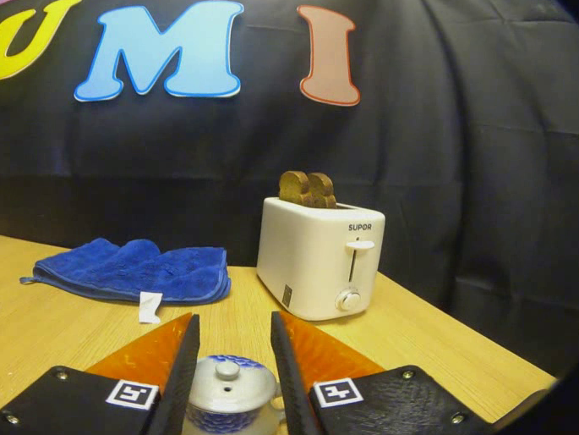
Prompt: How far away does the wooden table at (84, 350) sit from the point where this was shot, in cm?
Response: Around 18.1 cm

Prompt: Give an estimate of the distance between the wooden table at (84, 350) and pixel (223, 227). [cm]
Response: Around 37.4 cm

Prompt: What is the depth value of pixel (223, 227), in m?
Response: Around 0.521 m

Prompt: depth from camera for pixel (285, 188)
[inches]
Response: Around 17.1 in

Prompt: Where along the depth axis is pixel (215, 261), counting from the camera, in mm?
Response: Around 432 mm

